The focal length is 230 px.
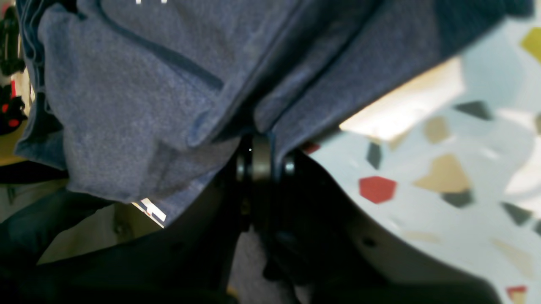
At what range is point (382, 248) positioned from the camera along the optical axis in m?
0.054

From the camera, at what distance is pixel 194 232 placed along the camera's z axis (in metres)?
0.061

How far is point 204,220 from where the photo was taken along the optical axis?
2.58 inches

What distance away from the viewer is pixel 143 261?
0.051 meters
